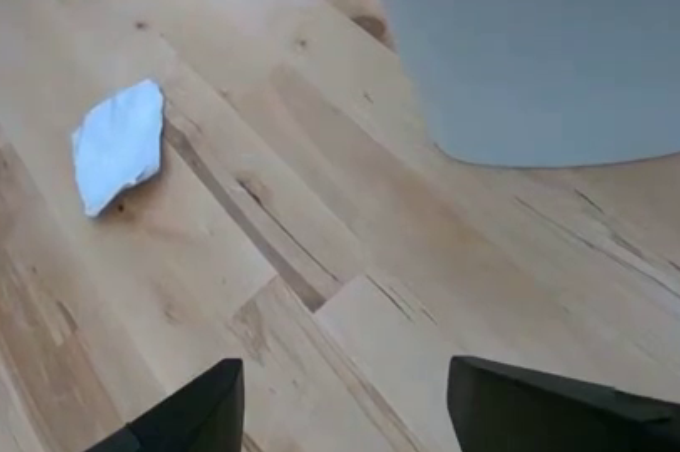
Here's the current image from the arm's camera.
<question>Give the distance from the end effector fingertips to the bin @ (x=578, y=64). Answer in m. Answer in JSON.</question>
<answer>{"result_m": 0.150}</answer>
